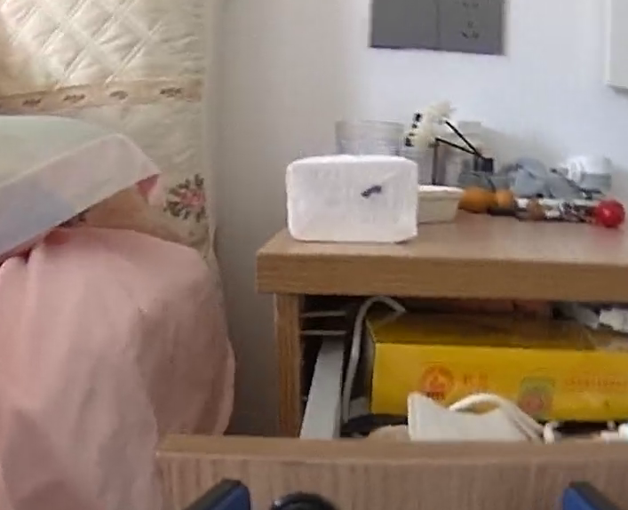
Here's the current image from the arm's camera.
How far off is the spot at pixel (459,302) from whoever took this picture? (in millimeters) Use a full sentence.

The spot at pixel (459,302) has a depth from the camera of 489 mm.

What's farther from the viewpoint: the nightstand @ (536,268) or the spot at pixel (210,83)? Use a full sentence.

Comparing how far the nightstand @ (536,268) and the spot at pixel (210,83) are from the camera, the farther is the spot at pixel (210,83).

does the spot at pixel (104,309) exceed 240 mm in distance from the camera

yes

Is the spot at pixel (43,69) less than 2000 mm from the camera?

yes

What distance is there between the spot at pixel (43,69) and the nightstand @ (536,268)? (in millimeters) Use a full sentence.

Measured in 3D, the distance from the spot at pixel (43,69) to the nightstand @ (536,268) is 606 mm.

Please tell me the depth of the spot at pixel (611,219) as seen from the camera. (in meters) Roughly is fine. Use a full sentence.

The spot at pixel (611,219) has a depth from the camera of 0.62 m.

